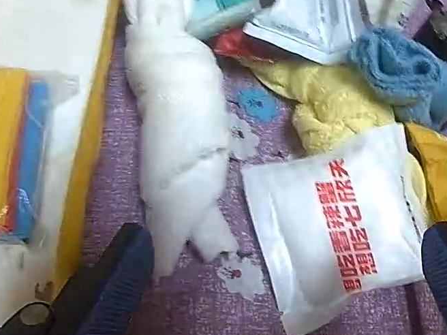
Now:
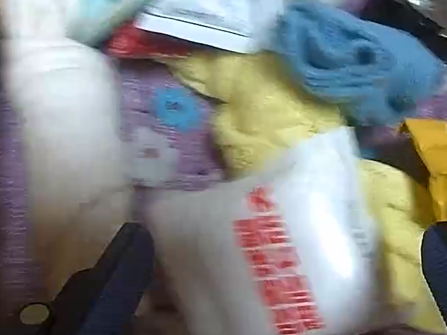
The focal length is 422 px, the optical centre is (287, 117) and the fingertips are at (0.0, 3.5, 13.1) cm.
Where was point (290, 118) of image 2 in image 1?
[360, 112]
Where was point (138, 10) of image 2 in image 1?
[243, 19]
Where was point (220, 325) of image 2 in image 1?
[290, 269]
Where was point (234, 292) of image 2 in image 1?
[306, 241]
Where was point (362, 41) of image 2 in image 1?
[421, 57]
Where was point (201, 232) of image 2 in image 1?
[283, 193]
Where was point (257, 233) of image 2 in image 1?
[333, 193]
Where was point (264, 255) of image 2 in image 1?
[337, 211]
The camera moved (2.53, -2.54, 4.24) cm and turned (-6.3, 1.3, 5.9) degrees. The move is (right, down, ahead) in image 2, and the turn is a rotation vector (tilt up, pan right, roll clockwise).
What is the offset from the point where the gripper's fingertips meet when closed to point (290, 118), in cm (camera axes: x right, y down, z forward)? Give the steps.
Same point in image 1: (360, 112)
Lens distortion: small
With the camera's turn undone = (360, 112) rotated by (6.3, -1.3, -5.9) degrees = (347, 58)
Disparity in y = 58 - 118 = -60 px
Pixels from centre = 58 - 117 = -59 px
Depth = (focal length * move down - pixels from centre * move ahead) / disparity = (422 * (-2.54) - (-59) * 4.24) / (-60) = (-1071.88 - (-250.16)) / (-60) = -821.72 / (-60) = 13.7 cm
Right of the camera = (x - centre x) * depth / focal length = (290 - 287) * 13.7 / 422 = 0.1 cm
Down from the camera = (y - centre y) * depth / focal length = (118 - 117) * 13.7 / 422 = 0.0 cm
From the fingertips = (right, down, depth) - fingertips = (0.1, 0.0, 13.7) - (0.0, 3.5, 13.1) = (0.1, -3.5, 0.6) cm
Is that point where the fingertips would close? no
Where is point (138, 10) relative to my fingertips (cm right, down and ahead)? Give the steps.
Same point in image 1: (243, 19)
Lens distortion: too large to triangulate
Estimated depth ~ 15.7 cm
Right of the camera ~ -5.9 cm
Down from the camera ~ -4.3 cm
From the fingertips = (right, down, depth) - fingertips = (-5.9, -4.3, 15.7) - (0.0, 3.5, 13.1) = (-5.9, -7.8, 2.6) cm
Is that point where the fingertips would close? no
